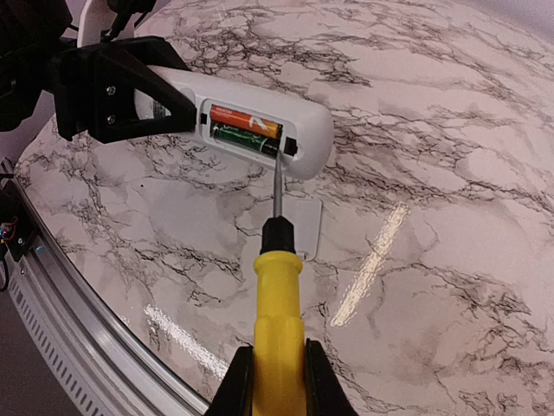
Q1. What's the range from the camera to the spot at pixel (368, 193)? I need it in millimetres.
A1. 277 millimetres

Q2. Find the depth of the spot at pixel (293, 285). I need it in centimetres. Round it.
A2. 10 centimetres

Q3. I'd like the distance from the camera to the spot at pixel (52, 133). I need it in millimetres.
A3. 456 millimetres

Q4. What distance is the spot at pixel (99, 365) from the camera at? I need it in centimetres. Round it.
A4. 25 centimetres

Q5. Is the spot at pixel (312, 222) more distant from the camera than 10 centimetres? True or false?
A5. True

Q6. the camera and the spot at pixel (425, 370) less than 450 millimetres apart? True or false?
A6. True

